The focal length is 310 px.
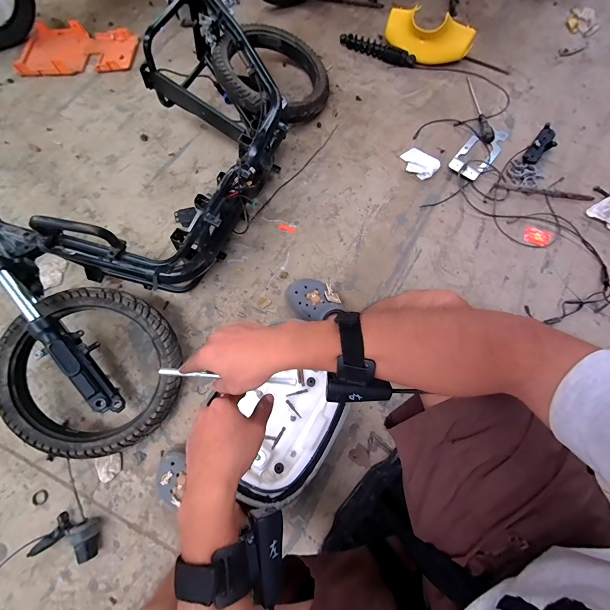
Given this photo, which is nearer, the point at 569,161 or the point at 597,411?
the point at 597,411

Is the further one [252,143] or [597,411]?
[252,143]

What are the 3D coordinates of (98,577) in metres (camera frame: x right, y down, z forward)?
(-0.425, 0.560, 0.630)

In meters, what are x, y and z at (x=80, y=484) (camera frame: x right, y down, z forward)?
(-0.504, 0.403, 0.687)

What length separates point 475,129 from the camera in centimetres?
100.5

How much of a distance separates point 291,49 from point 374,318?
115.3 centimetres

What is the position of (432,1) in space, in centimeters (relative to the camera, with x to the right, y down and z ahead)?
(53.1, -126.3, 127.3)

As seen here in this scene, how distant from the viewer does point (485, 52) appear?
3.696 feet

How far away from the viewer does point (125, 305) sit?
685mm

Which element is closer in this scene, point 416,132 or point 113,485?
point 113,485

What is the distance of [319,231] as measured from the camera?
2.903ft

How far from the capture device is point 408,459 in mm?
415

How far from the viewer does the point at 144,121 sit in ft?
3.38

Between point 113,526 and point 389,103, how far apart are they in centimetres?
141.6

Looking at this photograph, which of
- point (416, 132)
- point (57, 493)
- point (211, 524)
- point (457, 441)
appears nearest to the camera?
point (211, 524)

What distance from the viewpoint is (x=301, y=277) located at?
2.763ft

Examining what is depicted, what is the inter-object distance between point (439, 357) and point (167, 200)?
92.9cm

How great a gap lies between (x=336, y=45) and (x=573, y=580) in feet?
4.87

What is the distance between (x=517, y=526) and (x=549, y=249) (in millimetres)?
815

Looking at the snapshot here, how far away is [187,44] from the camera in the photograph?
3.740 feet

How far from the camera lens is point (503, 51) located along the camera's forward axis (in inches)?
44.87

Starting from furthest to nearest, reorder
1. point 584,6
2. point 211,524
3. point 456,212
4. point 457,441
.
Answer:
point 584,6
point 456,212
point 457,441
point 211,524

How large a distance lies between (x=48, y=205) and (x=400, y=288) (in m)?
1.07
